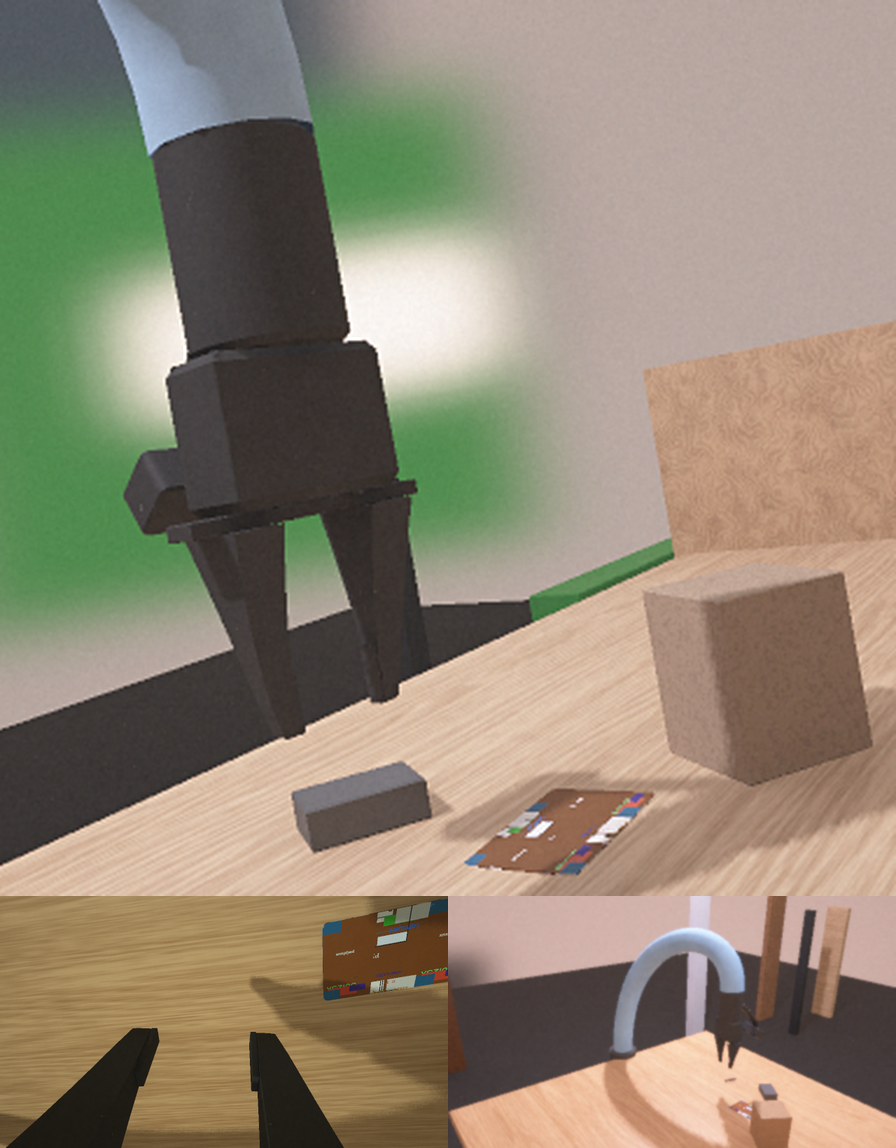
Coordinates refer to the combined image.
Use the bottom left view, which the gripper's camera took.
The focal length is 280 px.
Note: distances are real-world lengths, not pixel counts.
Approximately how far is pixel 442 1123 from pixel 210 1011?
0.844 ft

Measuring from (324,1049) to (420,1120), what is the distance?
0.143m

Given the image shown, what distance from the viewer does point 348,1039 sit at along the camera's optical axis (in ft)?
0.696

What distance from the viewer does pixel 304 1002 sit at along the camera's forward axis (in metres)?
0.194

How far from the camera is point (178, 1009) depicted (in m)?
0.203

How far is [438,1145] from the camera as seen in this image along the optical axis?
0.973 feet

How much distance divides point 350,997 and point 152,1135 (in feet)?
0.823

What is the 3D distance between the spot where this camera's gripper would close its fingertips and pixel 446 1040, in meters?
0.202

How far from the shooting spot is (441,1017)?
0.645 feet

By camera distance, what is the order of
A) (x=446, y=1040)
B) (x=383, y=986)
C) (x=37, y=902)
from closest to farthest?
(x=37, y=902), (x=383, y=986), (x=446, y=1040)

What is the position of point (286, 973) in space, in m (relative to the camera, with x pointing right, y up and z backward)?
(0.040, 0.031, -0.181)

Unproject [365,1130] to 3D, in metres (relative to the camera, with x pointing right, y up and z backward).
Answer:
(0.145, -0.110, -0.285)

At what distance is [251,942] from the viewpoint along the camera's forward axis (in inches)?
6.66

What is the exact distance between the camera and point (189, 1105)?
0.273 meters

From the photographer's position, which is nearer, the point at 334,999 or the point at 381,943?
the point at 381,943

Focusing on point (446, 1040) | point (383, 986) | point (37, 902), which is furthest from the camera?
point (446, 1040)

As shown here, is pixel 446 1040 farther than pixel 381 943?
Yes

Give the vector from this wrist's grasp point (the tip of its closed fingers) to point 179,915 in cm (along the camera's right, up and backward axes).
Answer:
(-1.8, 6.7, -5.5)

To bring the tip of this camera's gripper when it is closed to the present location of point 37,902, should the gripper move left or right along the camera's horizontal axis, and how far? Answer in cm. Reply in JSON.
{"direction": "left", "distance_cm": 10.0}

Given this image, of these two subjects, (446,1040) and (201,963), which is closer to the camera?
(201,963)

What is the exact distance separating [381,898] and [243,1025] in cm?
11.4

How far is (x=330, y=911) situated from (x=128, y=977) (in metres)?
0.132

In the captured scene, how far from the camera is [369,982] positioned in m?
0.181

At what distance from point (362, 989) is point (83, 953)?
0.183 m

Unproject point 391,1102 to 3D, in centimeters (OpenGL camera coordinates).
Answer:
(15.4, -7.4, -25.6)

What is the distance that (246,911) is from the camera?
0.520 ft
